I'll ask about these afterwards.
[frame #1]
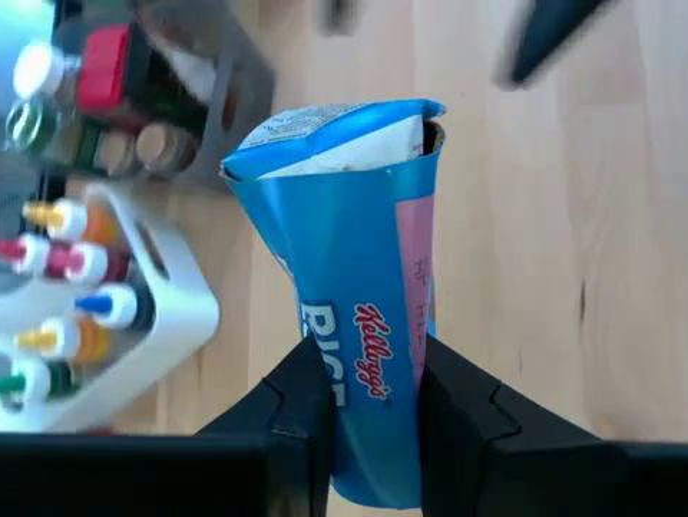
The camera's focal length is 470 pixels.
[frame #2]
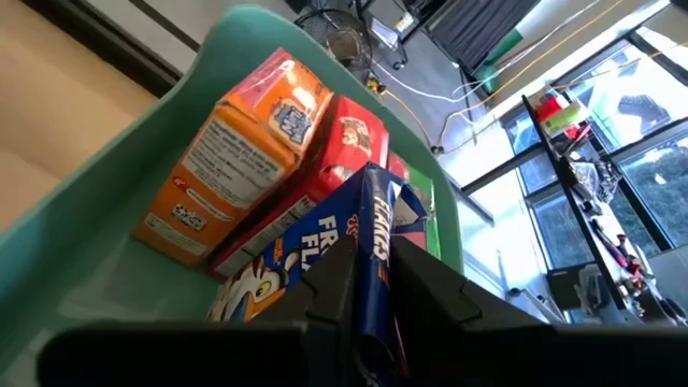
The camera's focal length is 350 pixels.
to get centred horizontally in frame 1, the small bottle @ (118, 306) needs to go right.
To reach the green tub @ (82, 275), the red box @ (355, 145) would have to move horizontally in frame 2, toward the left.
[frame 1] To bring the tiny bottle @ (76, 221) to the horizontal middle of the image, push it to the right.
